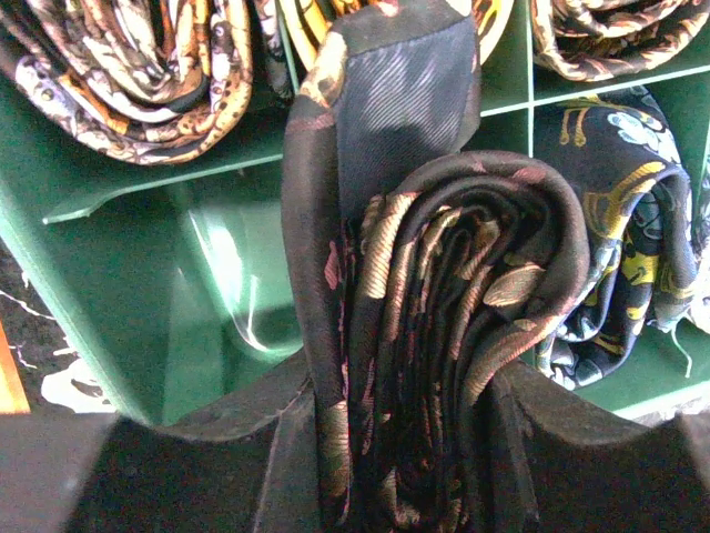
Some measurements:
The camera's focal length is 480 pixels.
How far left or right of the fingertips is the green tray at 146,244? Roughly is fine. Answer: left: 8cm
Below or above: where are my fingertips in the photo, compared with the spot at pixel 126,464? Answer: above
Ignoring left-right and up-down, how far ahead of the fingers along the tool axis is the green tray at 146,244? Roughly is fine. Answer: 2cm
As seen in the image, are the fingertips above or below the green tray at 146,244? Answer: below
